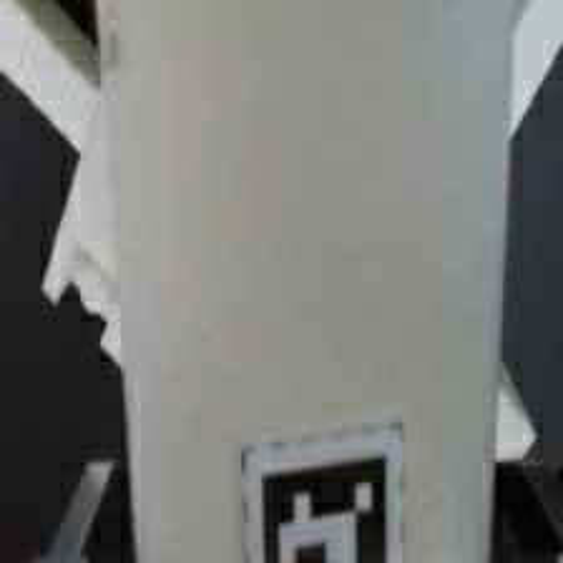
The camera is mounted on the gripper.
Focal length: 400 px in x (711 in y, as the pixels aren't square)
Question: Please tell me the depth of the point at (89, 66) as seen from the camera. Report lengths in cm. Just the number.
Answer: 21.3

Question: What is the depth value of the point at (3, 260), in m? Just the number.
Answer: 0.248

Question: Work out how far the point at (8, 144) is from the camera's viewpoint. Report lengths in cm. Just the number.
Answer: 22.9

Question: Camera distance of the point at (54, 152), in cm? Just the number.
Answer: 23.0

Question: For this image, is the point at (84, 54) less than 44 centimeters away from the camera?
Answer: Yes.

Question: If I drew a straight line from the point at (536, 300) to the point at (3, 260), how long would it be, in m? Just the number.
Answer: 0.333

